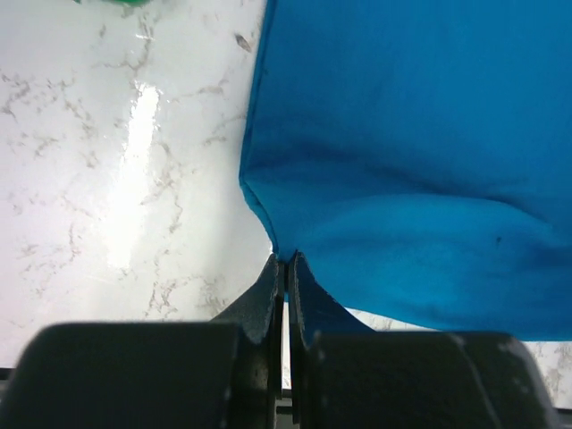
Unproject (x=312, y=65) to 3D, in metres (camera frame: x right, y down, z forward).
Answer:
(0.015, -0.107, 0.248)

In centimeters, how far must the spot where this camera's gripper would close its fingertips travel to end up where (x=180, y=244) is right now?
14.6

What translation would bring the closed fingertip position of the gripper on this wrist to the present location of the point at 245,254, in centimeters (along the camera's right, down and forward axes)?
(-3.5, 1.2, 13.5)

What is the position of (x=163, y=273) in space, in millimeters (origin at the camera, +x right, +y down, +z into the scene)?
(-100, 45, 273)

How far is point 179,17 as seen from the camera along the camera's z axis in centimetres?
22.1

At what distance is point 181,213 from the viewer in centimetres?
26.2

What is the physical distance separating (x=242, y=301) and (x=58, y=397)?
64 millimetres

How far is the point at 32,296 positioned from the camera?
10.06 inches

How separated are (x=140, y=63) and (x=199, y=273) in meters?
0.16

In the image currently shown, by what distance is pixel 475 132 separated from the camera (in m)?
0.29

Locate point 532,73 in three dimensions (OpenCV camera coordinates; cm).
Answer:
(19.5, -11.5, 27.9)

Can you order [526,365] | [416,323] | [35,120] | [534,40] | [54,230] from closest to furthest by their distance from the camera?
1. [526,365]
2. [35,120]
3. [54,230]
4. [534,40]
5. [416,323]

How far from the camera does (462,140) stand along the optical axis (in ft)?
0.95

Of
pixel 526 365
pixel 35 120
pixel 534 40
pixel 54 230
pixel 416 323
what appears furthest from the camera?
pixel 416 323

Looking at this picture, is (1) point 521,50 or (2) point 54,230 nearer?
(2) point 54,230

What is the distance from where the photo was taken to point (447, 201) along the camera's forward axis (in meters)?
0.29

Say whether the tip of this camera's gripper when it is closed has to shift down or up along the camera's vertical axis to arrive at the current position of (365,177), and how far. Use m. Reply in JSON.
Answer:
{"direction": "up", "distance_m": 0.049}

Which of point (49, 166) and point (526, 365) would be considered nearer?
point (526, 365)

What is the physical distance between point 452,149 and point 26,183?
318mm

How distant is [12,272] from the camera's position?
0.25m

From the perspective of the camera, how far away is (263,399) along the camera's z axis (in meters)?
0.06

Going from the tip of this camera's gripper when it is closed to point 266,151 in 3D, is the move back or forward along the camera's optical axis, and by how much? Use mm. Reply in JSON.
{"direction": "forward", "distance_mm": 107}

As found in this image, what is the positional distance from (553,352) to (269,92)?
450mm

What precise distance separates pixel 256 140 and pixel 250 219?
0.06 m

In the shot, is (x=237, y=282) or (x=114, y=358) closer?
(x=114, y=358)

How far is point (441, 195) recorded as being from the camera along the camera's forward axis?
0.29 meters
